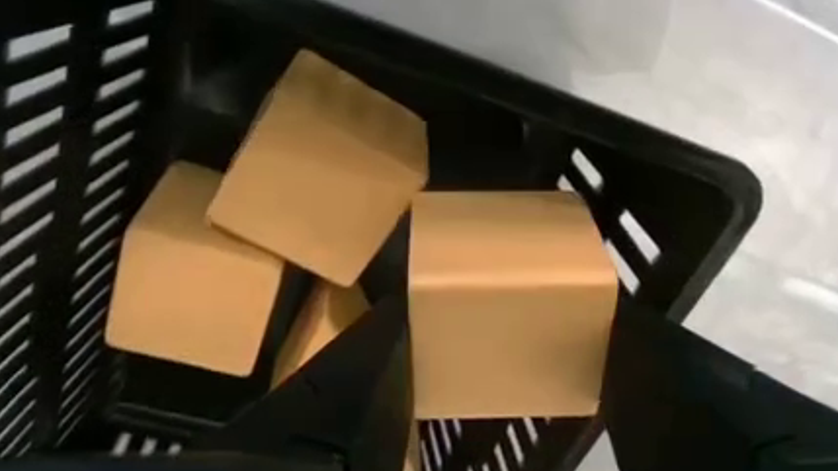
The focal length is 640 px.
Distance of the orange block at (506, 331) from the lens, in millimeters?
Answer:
90
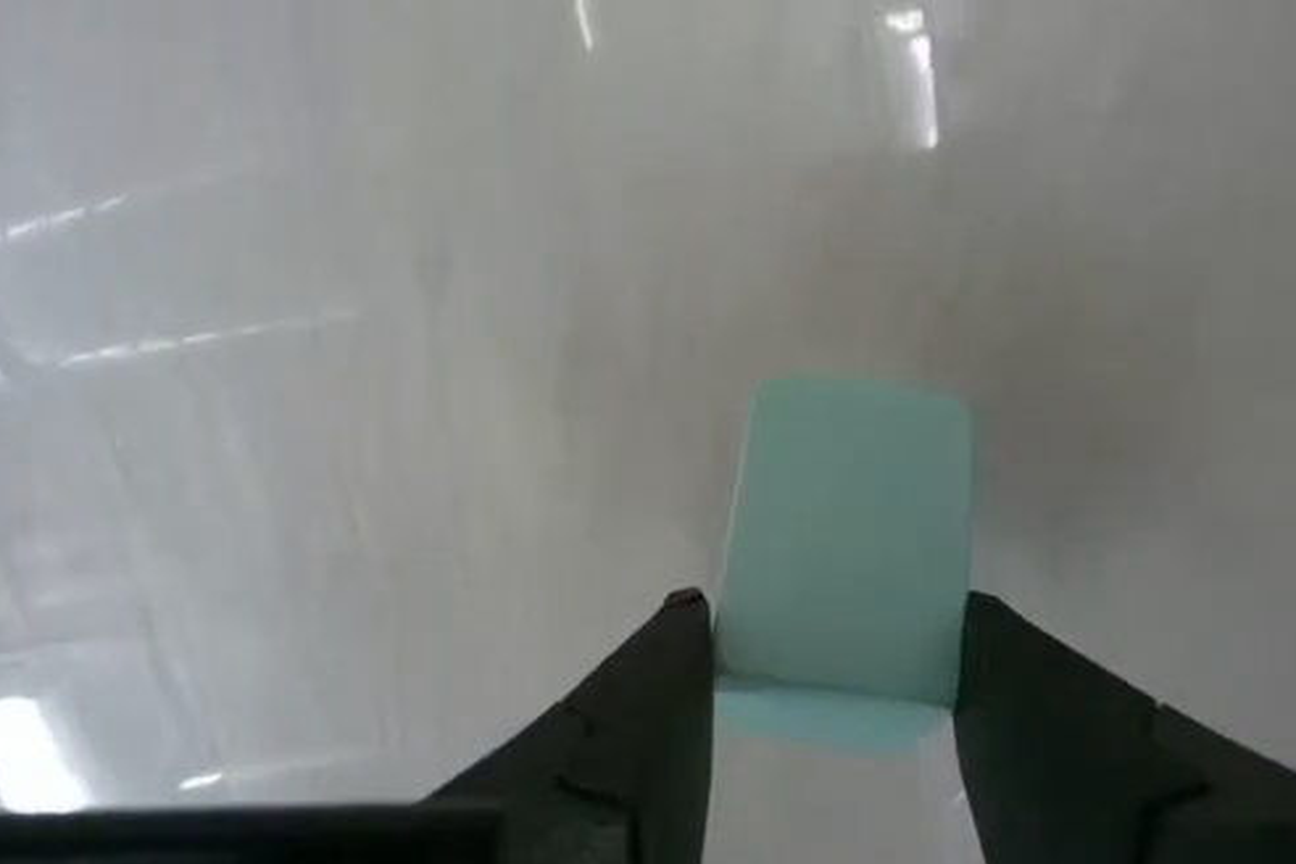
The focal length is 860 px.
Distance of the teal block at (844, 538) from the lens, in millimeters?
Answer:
100
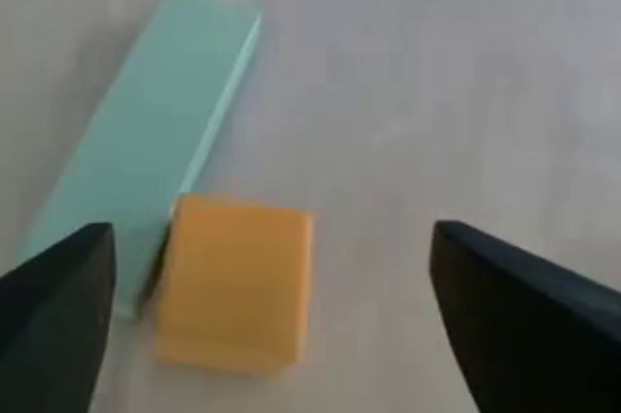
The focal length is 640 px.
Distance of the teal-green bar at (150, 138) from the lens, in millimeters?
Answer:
152
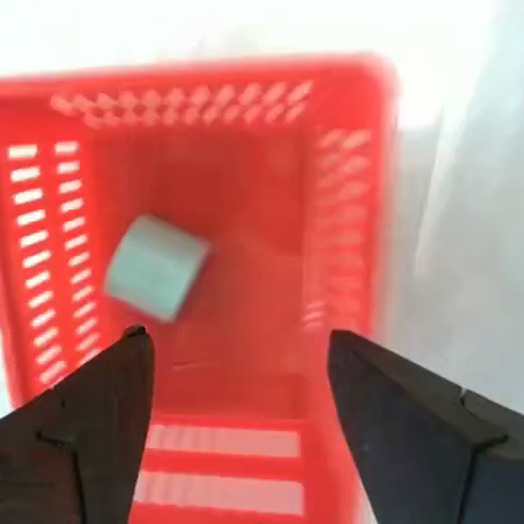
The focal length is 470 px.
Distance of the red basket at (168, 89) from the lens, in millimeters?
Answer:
125
